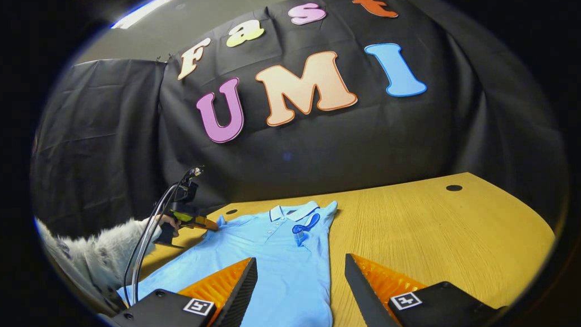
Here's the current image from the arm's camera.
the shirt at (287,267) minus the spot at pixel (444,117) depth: -19 cm
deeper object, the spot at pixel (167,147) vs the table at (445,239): the spot at pixel (167,147)
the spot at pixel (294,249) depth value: 33 cm
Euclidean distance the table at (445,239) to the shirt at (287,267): 30 cm
